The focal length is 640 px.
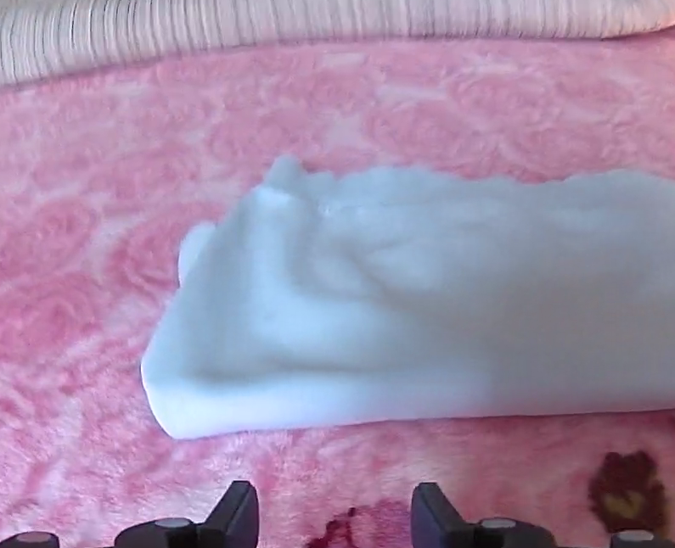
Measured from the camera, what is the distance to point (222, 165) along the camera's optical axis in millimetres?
557

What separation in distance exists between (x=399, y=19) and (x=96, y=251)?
536 millimetres

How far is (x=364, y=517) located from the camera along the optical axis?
0.264m

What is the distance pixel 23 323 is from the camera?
15.14 inches

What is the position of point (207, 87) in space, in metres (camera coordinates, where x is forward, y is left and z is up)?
(0.720, 0.150, 0.220)

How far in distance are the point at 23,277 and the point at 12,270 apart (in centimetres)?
1.9

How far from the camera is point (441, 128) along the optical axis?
0.604 metres

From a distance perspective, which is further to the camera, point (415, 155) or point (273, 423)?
point (415, 155)

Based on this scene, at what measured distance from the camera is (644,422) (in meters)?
0.294

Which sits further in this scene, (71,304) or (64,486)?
(71,304)

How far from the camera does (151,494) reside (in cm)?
27.5

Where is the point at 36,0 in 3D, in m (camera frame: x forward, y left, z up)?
(0.806, 0.432, 0.414)

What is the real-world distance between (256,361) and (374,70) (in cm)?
51.2

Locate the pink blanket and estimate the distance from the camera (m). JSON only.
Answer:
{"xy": [8, 274], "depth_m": 0.439}

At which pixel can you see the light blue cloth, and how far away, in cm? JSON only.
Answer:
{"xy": [518, 302], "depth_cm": 36.3}

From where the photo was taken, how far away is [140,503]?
0.887ft

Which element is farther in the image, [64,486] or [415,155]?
[415,155]

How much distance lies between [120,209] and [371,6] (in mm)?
466

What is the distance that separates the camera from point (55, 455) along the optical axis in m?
0.293
